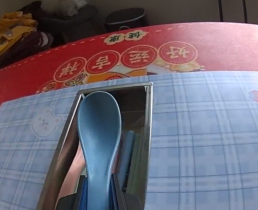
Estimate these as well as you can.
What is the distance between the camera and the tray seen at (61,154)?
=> 17.2 cm
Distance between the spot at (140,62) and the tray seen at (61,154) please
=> 21.4 cm
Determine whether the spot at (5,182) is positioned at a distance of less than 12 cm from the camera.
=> Nope
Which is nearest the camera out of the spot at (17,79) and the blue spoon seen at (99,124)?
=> The blue spoon seen at (99,124)
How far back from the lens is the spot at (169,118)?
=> 22.3 cm
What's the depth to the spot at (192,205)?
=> 14.5 cm
